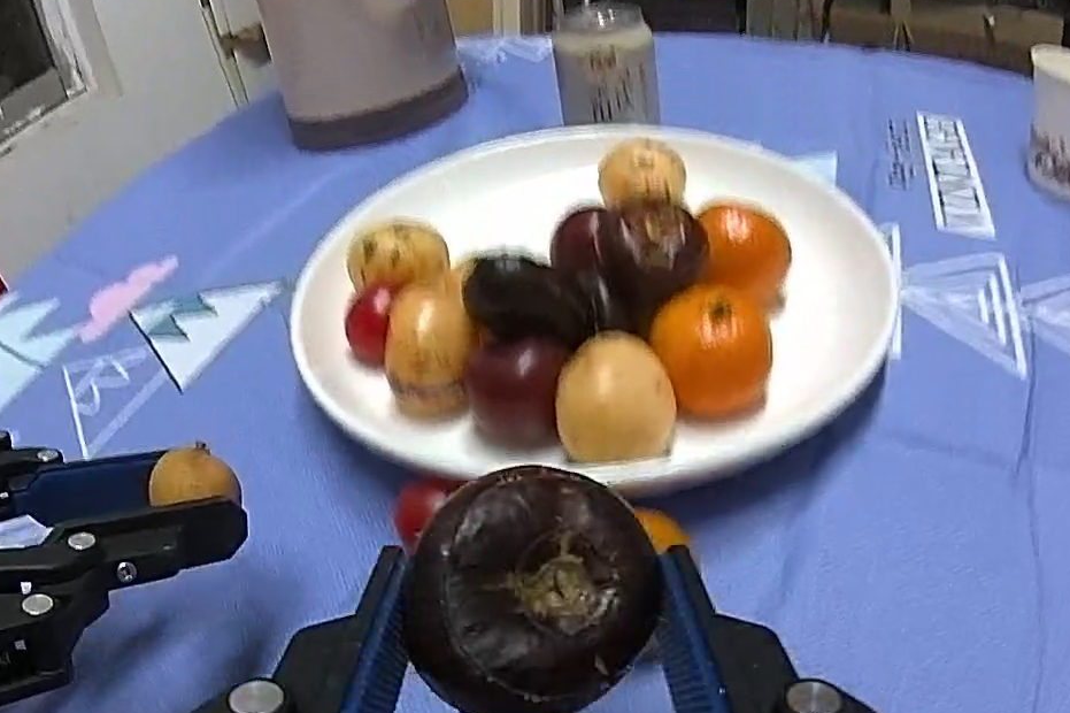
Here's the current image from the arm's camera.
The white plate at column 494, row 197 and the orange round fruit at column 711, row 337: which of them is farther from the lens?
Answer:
the white plate
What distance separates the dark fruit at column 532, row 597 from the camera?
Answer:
10cm
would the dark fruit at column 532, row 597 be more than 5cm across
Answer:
no
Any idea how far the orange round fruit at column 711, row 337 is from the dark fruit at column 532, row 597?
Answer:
15cm
